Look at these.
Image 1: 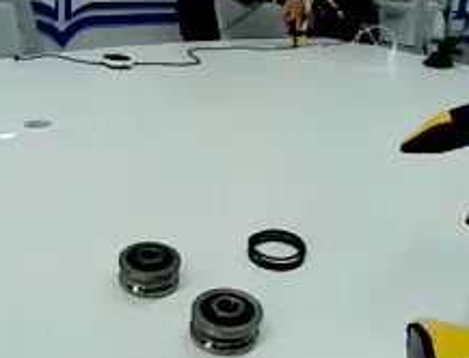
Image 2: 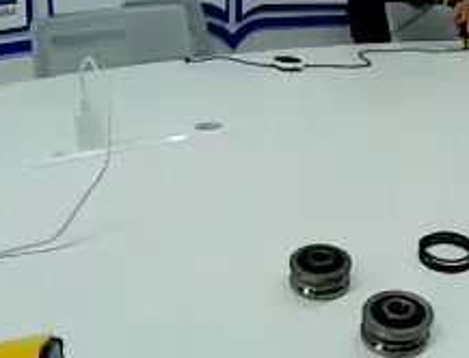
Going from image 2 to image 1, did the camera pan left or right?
right
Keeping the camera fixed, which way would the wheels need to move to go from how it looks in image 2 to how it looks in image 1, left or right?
left
